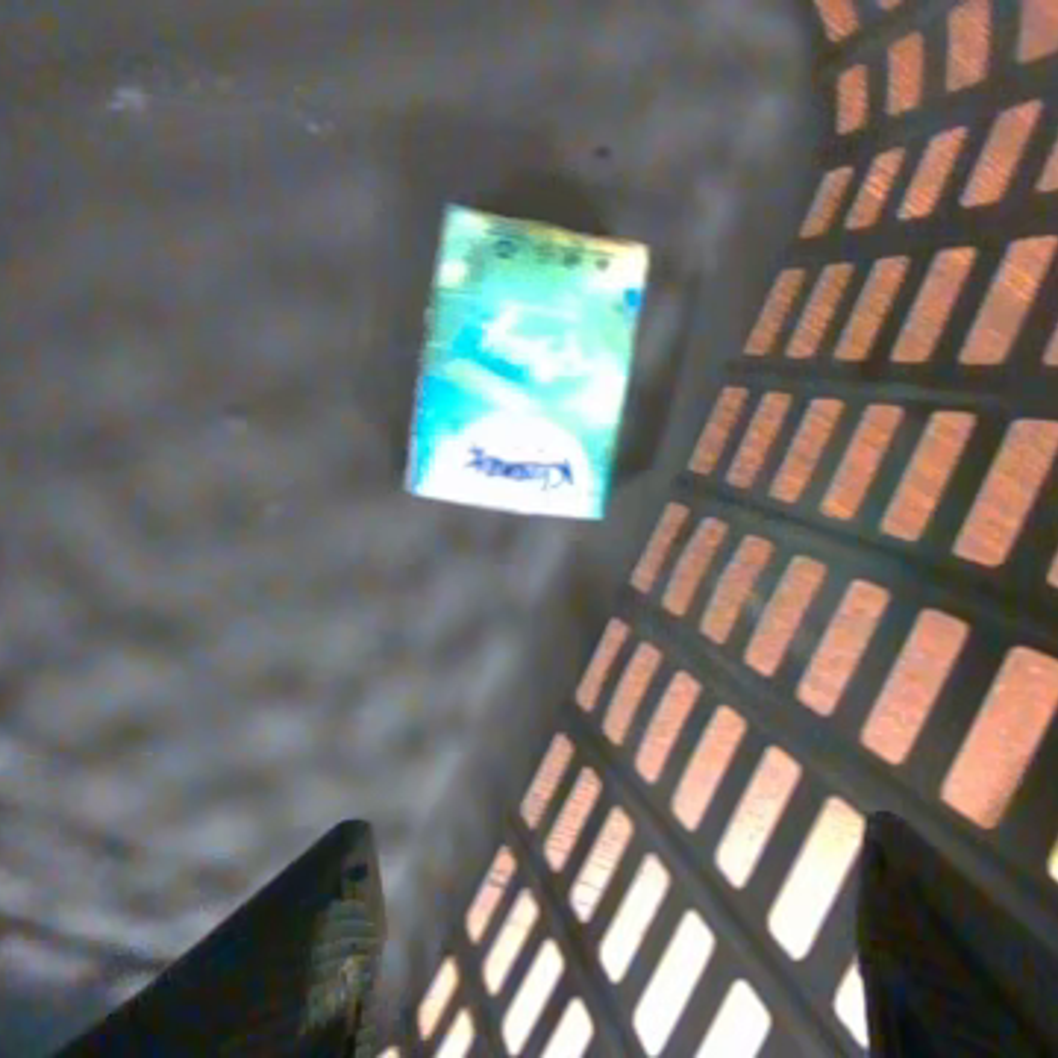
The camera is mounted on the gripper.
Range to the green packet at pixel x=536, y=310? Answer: Its depth is about 240 mm.
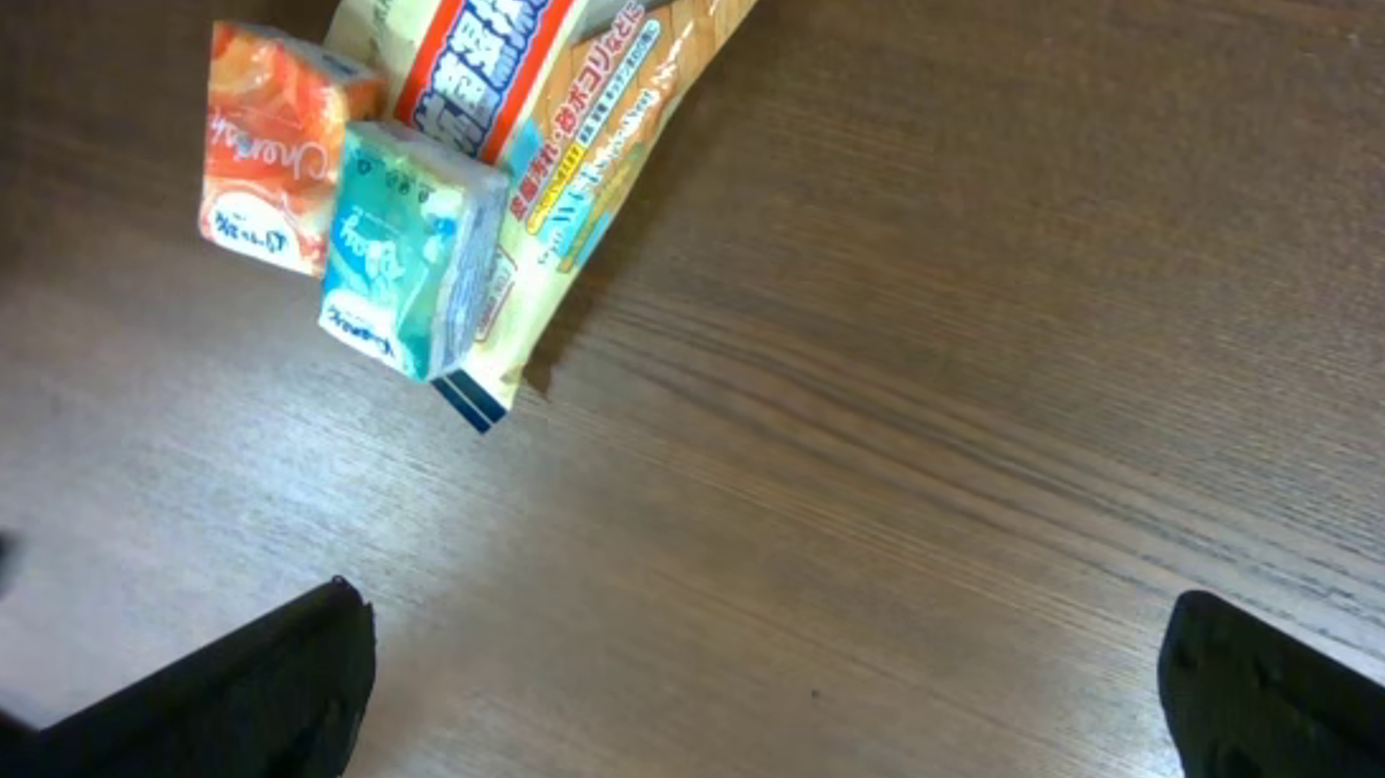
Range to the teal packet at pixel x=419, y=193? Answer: Its depth is about 250 mm.
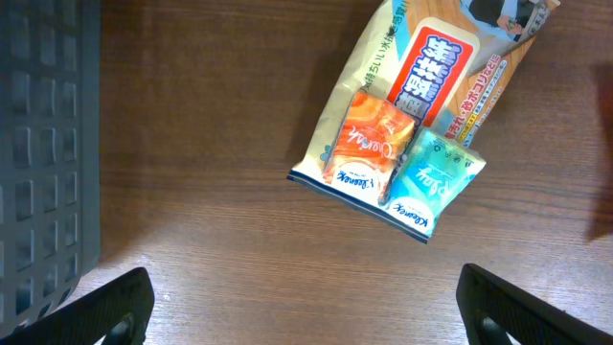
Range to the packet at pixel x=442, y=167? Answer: Its depth is about 229 mm.
